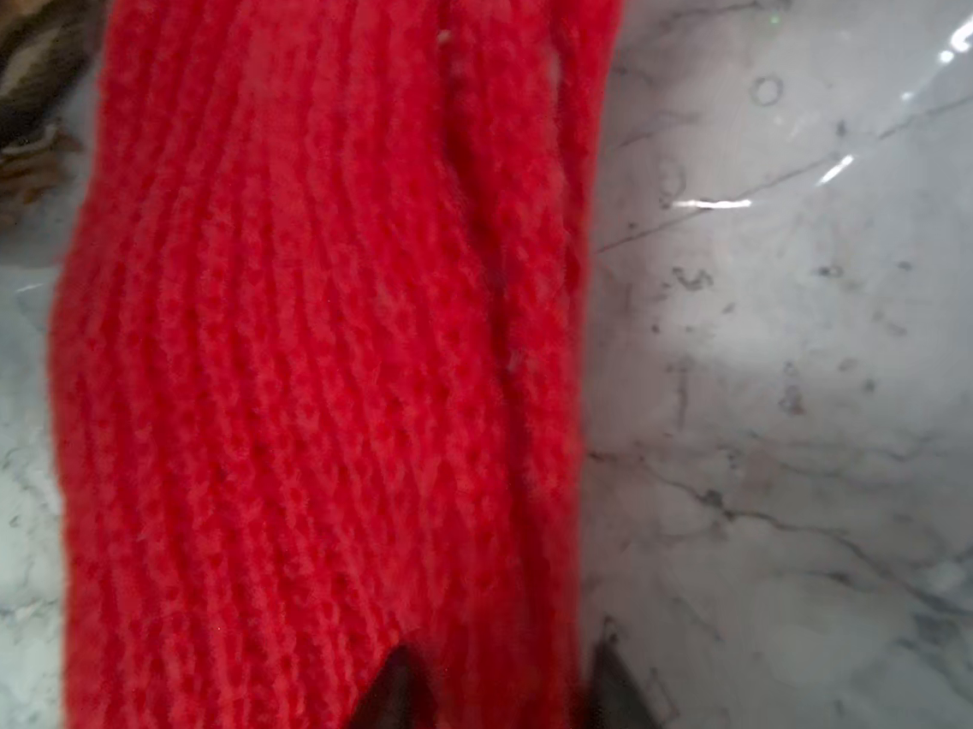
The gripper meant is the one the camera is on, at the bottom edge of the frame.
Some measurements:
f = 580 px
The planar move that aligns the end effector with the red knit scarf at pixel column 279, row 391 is 0.045 metres left and 0.033 metres up.
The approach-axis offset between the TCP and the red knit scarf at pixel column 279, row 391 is 0.035 metres.
